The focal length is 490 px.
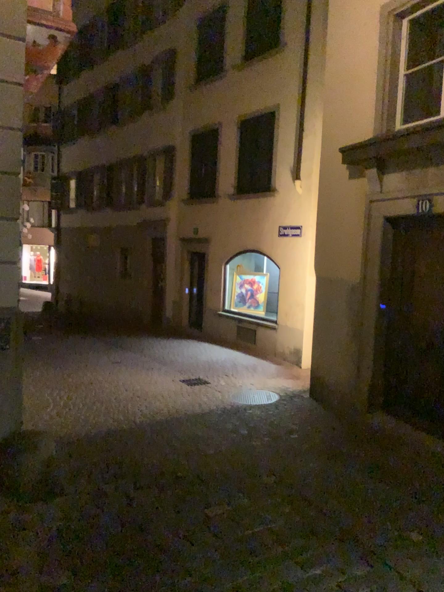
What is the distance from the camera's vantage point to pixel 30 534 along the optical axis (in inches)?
119

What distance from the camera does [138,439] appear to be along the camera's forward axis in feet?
15.8

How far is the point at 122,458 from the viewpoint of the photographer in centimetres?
437

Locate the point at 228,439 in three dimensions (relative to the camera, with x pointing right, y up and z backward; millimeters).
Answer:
(77, -1472, -4859)

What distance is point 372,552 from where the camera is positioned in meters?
2.94

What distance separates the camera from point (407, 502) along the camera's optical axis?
3.62 m

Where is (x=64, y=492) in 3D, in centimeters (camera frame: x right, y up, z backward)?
(-115, -150, -364)

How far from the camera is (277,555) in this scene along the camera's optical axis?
9.44 ft

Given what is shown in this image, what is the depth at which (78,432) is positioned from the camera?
494 cm

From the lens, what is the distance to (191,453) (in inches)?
177

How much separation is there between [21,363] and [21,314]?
0.36 meters

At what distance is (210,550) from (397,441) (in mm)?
2615

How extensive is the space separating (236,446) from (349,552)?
185 centimetres

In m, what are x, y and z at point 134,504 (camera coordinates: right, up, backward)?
(-0.62, -1.52, -3.50)

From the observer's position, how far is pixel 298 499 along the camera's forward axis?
360 cm
